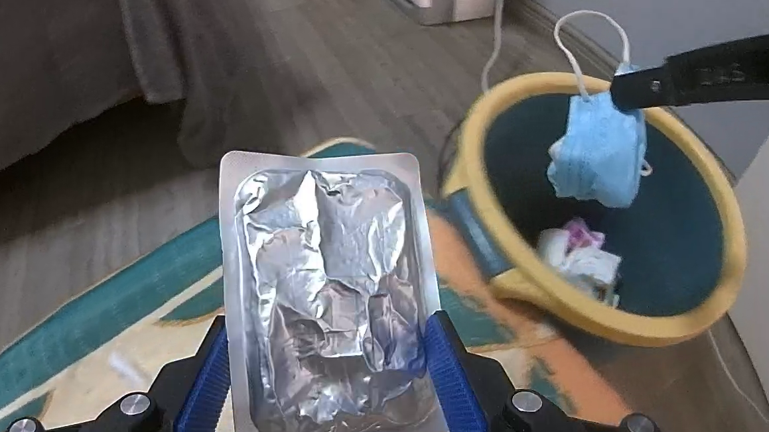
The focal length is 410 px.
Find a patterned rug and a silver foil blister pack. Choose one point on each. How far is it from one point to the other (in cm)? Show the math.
Patterned rug: pixel (81, 336), depth ≈ 24.7 cm
Silver foil blister pack: pixel (327, 303), depth ≈ 11.3 cm
Offset in the image plane ≈ 19.0 cm
Depth offset = 24.7 − 11.3 = 13.4 cm
Total distance = √(offset in the image plane² + depth offset²) = √(19.0² + 13.4²) = 23.2 cm
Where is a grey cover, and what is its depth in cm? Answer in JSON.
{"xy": [22, 51], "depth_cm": 45.8}
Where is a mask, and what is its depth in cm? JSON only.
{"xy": [599, 157], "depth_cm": 16.8}
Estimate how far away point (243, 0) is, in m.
1.144
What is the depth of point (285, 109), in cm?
75.9
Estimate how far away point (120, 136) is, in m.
0.777
